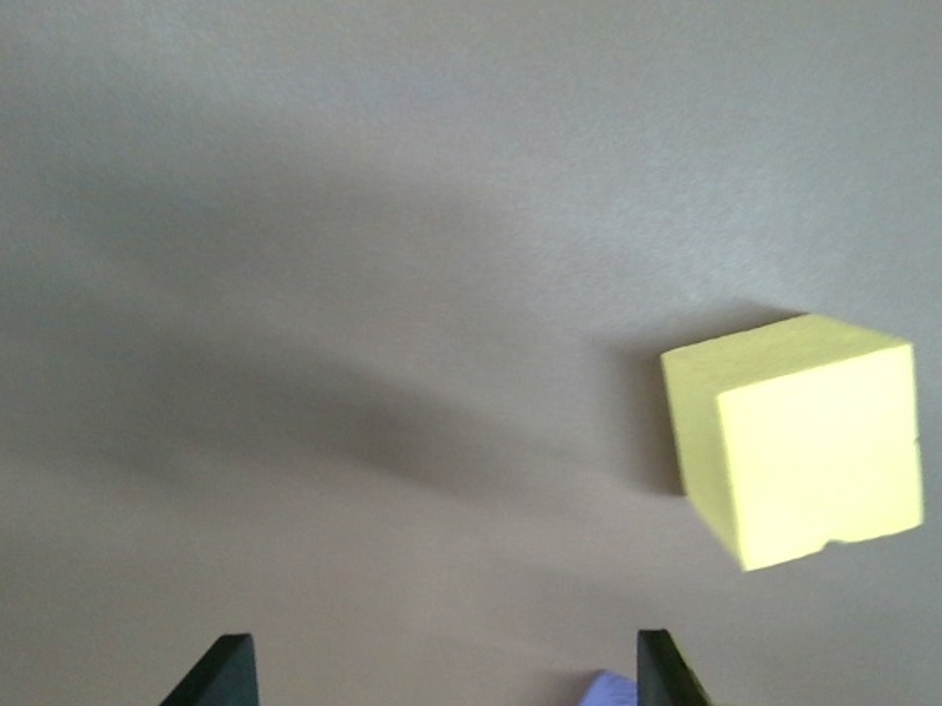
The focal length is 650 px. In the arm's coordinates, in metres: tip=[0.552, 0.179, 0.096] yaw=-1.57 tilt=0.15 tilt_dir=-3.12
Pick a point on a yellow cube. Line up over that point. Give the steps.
Yellow cube: pixel (797, 437)
Going straight down, the gripper lands at: (460, 489)
Gap right in the picture: about 0.104 m
Gap up in the picture: about 0.039 m
Picture right, in the arm's axes = (cos(yaw), sin(yaw)) = (cos(-1.57), sin(-1.57)) = (0.001, -1.000)
Picture up, in the arm's axes = (-sin(yaw), cos(yaw)) = (1.000, 0.001)
Move = gap right * picture right + gap up * picture up = 0.104 * (0.001, -1.000) + 0.039 * (1.000, 0.001) = (0.039, -0.104) m
Target = tip + move = (0.552, 0.179) + (0.039, -0.104) = (0.591, 0.075) m
Length of the move = sqrt(0.039^2 + (-0.104)^2) = 0.111 m
Lined up to begin with (within 0.02 m)? 0.111 >= 0.02, so no
